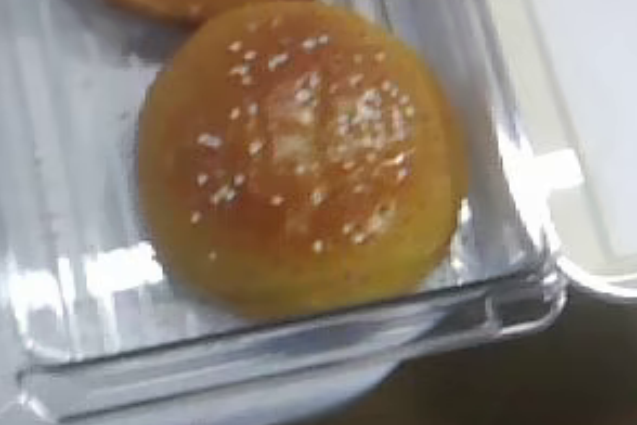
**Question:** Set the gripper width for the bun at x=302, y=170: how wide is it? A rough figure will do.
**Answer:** 87 mm

